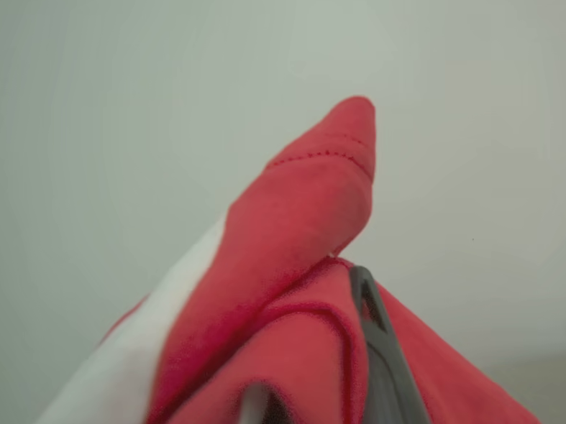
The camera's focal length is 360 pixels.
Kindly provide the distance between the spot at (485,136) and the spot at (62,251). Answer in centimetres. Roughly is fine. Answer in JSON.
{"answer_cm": 85}
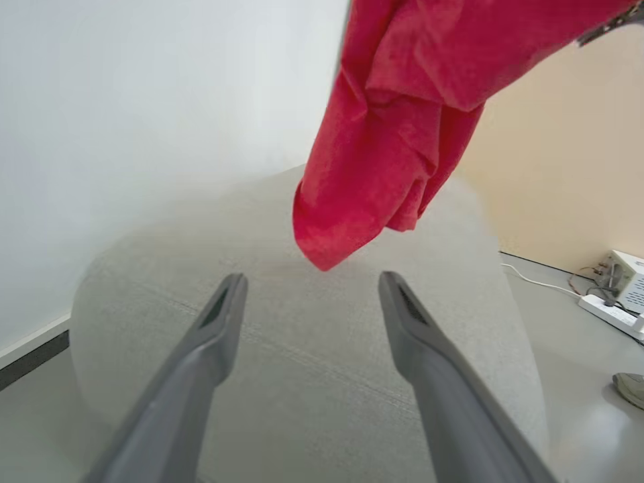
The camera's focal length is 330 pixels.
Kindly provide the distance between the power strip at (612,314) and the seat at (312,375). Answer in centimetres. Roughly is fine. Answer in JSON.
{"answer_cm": 126}
